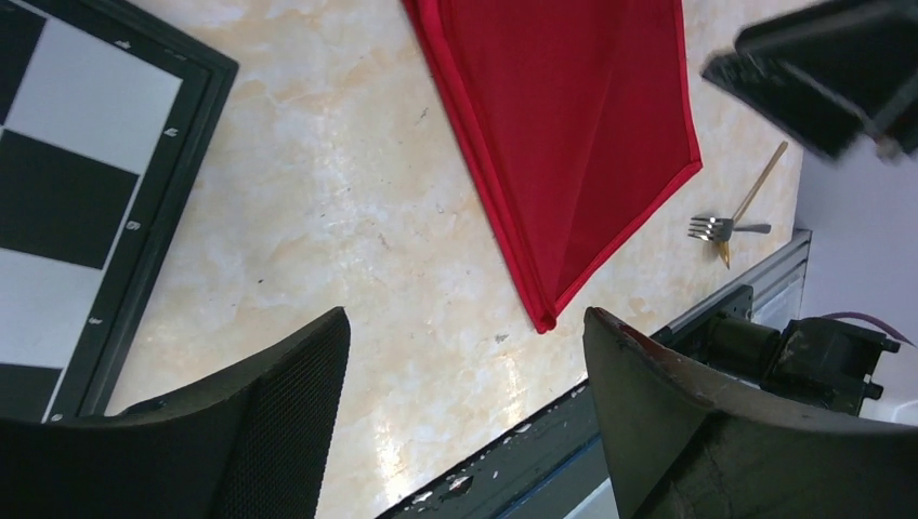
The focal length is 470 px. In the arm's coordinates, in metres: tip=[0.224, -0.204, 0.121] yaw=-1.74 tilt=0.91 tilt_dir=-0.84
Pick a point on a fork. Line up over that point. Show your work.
Fork: at (721, 228)
Spot straight below the gripper: (329, 264)
Error right in the picture ≈ 0.405 m
Error up in the picture ≈ -0.014 m (measured in the arm's xy plane; from this camera angle, the point appears above the landing spot)
Picture right, in the arm's axes = (cos(yaw), sin(yaw)) = (cos(-1.74), sin(-1.74)) = (-0.168, -0.986)
Picture up, in the arm's axes = (-sin(yaw), cos(yaw)) = (0.986, -0.168)
Move = error right × picture right + error up × picture up = 0.405 × (-0.168, -0.986) + (-0.014) × (0.986, -0.168) = (-0.082, -0.397) m
Target = tip + move = (0.224, -0.204) + (-0.082, -0.397) = (0.142, -0.601) m
Length of the move = √((-0.082)² + (-0.397)²) = 0.405 m
Lined up to begin with (within 0.02 m)? 0.405 ≥ 0.02, so no
